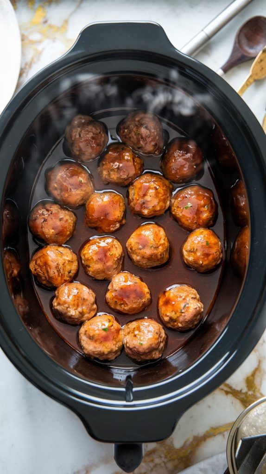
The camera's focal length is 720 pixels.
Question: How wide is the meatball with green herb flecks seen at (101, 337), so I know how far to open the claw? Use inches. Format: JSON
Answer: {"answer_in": 1.6}

